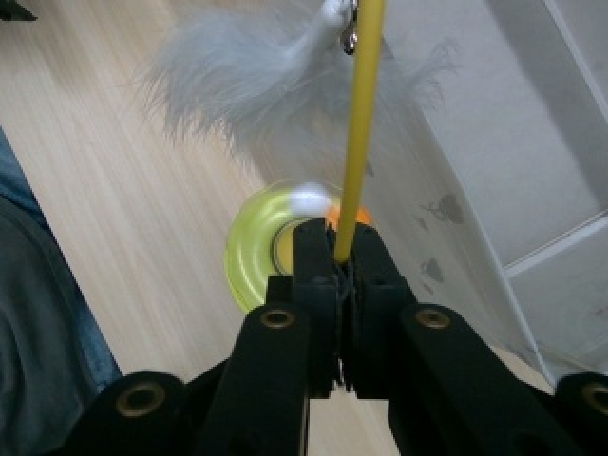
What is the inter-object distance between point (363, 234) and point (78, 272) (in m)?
0.376

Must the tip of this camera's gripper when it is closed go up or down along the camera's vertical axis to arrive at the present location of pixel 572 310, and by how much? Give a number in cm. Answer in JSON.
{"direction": "down", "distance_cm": 5.4}

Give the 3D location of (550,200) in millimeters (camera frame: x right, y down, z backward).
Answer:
(253, -28, -428)

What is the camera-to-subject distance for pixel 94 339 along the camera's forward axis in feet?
1.443

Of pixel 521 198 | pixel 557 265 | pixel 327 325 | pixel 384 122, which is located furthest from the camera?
pixel 521 198

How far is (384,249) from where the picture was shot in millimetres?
96

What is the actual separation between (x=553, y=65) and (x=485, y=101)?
8.3 centimetres

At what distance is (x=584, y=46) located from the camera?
1.392 feet

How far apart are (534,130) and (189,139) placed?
0.354m

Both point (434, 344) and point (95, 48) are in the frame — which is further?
point (95, 48)

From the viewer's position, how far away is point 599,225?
429 mm

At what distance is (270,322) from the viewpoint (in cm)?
7.5

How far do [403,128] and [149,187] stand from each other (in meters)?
0.266

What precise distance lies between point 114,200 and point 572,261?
441mm

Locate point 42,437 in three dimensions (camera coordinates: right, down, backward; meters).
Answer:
(-0.274, 0.220, -0.423)

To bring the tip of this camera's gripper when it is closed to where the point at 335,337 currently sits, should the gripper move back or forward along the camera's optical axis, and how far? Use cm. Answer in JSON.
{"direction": "back", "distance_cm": 2.7}

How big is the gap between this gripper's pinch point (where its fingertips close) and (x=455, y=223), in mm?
151

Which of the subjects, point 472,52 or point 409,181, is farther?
point 472,52

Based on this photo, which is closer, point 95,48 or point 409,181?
point 409,181

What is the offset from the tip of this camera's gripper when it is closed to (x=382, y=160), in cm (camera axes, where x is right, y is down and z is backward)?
(5.0, -5.5, -18.5)

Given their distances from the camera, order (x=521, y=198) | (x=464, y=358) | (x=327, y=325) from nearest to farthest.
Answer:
(x=464, y=358) → (x=327, y=325) → (x=521, y=198)

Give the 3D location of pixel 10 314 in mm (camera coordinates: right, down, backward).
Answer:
(-275, 81, -378)

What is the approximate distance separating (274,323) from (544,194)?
0.439 metres

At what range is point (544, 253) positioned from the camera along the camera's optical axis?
1.391 feet

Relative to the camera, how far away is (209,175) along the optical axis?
0.410m

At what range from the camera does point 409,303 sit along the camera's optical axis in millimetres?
80

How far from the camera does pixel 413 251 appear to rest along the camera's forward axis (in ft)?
1.069
